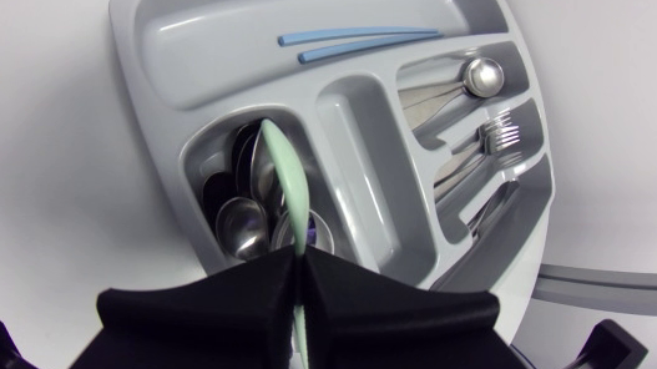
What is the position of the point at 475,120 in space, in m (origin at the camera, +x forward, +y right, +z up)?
(0.229, 0.135, 0.057)

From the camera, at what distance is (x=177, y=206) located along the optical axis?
10.5 centimetres

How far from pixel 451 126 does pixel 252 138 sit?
0.523ft

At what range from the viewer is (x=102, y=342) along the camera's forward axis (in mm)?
33

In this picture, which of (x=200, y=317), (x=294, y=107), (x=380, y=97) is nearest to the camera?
(x=200, y=317)

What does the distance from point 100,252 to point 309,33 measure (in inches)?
7.30

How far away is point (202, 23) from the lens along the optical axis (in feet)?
0.446

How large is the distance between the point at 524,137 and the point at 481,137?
0.069 metres

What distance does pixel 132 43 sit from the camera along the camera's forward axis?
0.093 meters

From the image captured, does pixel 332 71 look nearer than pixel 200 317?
No

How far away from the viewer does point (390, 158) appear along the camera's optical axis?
0.533ft

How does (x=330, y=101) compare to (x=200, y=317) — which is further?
(x=330, y=101)

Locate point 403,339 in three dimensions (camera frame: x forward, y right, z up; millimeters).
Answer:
(39, 12, -24)

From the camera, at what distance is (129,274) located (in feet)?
0.387

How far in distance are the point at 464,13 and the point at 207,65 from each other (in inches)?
11.81

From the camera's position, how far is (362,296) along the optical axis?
0.053 meters

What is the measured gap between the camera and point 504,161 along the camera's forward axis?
260mm

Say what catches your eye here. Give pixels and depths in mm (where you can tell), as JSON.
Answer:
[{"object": "pale green utensil handle", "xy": [284, 171]}, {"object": "organizer", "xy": [146, 41], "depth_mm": 118}]
